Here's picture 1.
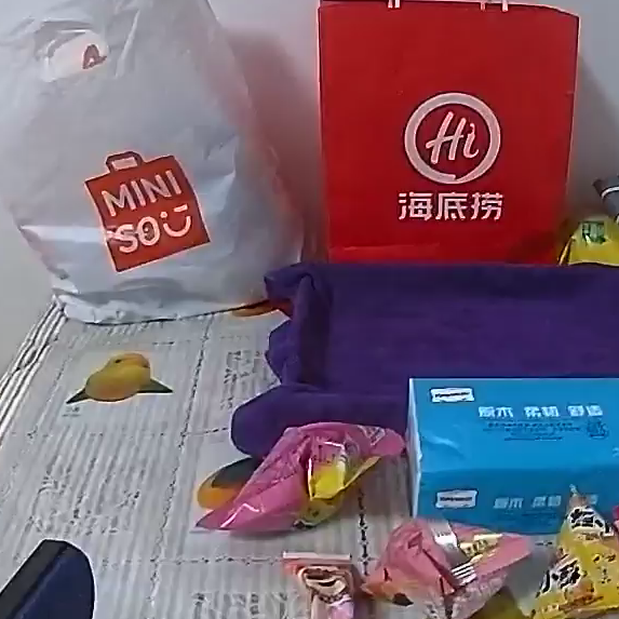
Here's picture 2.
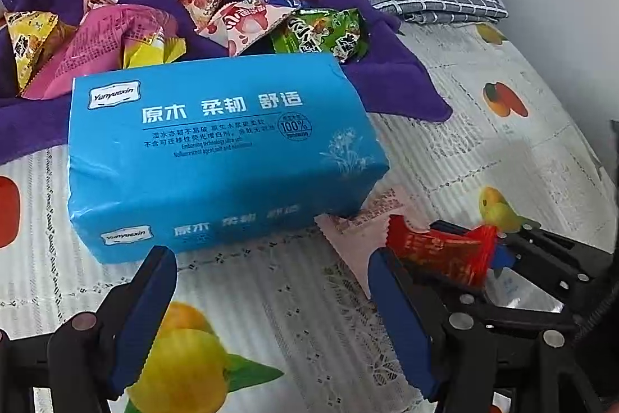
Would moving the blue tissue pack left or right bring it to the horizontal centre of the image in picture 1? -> Left.
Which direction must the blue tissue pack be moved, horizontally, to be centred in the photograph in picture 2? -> Right.
